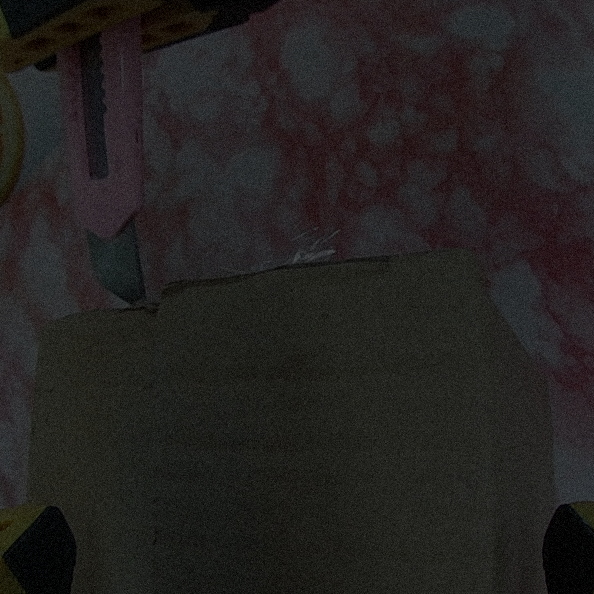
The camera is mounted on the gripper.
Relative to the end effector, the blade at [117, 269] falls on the left.
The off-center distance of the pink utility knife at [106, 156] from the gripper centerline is 4.6 cm left.
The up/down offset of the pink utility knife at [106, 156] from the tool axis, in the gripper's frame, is 4.7 cm up.
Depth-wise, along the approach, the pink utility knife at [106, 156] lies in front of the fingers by 8.0 cm.
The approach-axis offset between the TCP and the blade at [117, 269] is 7.7 cm.
